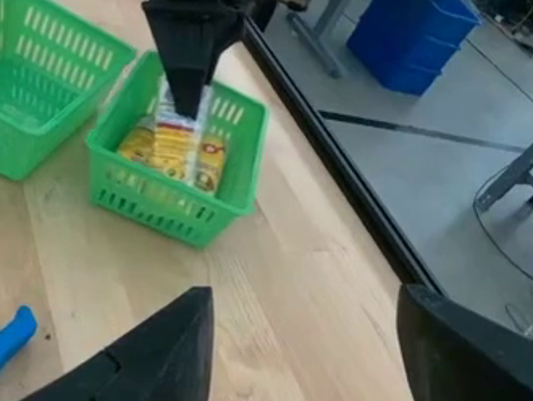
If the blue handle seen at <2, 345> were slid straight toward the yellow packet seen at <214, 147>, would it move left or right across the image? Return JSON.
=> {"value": "right"}
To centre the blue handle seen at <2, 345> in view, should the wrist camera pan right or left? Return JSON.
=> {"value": "left"}
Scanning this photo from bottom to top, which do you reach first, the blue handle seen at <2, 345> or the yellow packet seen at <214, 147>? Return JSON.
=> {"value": "the blue handle"}
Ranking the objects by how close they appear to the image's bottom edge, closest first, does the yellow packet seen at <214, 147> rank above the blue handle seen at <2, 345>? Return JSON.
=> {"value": "no"}
